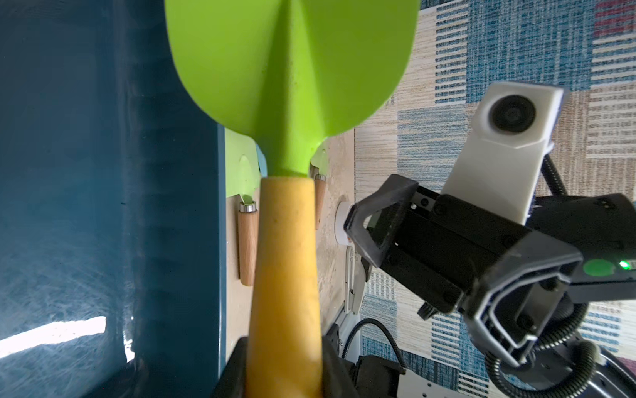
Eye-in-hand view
The point at 386,288 is how far from the camera? Round it. 0.73 m
depth of the point at 109,302
Round it. 0.16 m
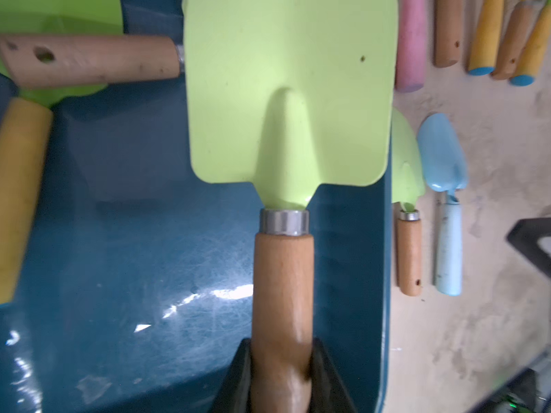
The point at 543,363 is how far from the camera? Round it. 0.40 m
depth of the point at 178,334
Round it. 0.18 m
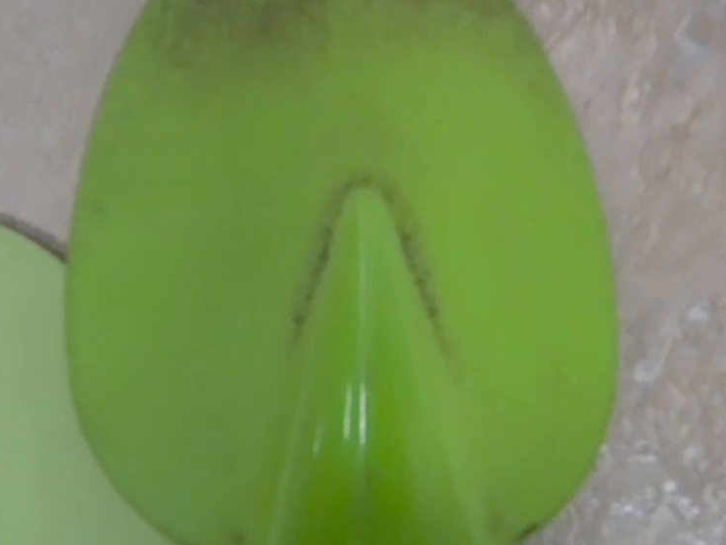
The point at 44,474 is how far from the camera? Round it. 0.11 m
depth of the point at 632,221
Round it. 0.10 m
